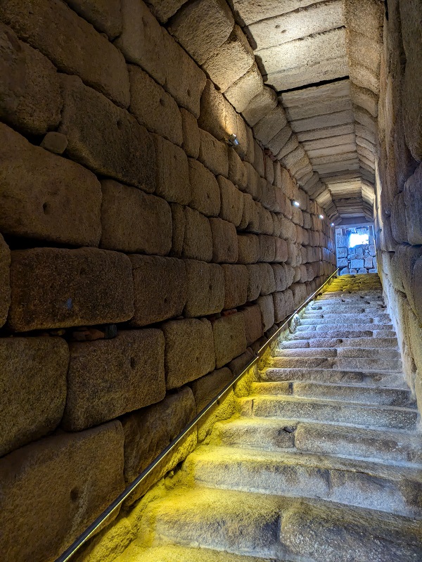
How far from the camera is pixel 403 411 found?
303 centimetres

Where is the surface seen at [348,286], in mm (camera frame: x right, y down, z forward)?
(3225, 132, 9141)

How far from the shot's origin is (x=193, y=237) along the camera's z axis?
3076mm

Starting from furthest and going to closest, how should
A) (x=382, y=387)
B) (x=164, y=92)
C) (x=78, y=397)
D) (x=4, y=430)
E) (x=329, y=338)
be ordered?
1. (x=329, y=338)
2. (x=382, y=387)
3. (x=164, y=92)
4. (x=78, y=397)
5. (x=4, y=430)

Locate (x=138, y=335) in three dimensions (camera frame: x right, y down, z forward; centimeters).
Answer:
(-43, 32, 230)

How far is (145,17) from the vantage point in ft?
8.46

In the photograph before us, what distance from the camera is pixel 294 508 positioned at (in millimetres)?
2258

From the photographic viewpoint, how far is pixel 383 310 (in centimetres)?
590

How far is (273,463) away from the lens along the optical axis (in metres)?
2.68

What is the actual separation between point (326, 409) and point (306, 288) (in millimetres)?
4226

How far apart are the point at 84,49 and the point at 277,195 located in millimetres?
3979

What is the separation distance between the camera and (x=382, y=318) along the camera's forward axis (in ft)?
17.6

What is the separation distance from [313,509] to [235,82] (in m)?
3.65

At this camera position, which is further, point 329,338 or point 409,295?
point 329,338

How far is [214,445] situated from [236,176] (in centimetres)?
266

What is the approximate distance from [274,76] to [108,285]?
128 inches

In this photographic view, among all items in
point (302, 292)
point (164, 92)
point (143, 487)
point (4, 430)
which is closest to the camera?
point (4, 430)

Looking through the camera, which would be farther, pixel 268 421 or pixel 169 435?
pixel 268 421

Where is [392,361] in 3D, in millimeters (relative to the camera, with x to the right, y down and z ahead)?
(1831, 814, 3924)

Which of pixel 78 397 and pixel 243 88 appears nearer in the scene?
pixel 78 397

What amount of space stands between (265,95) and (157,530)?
4.17 m

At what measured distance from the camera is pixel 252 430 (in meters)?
3.13

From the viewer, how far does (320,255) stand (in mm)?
9422
